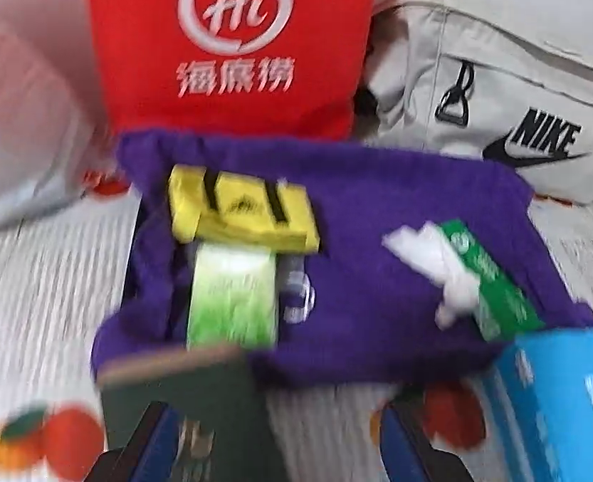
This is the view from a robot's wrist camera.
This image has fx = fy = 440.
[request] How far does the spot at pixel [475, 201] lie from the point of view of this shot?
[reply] about 15.7 in
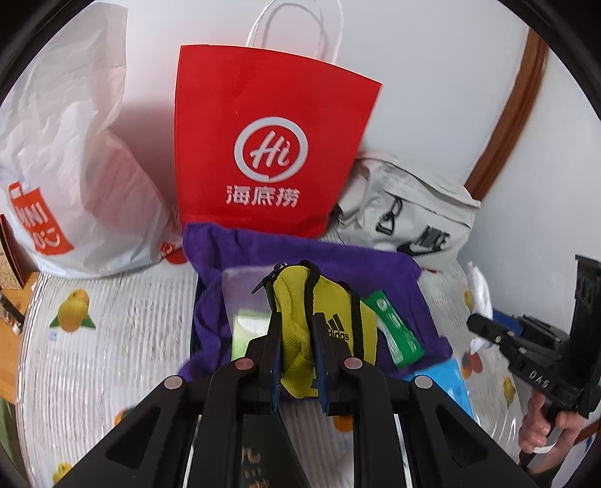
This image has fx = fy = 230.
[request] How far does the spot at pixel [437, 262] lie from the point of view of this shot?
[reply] about 16.6 in
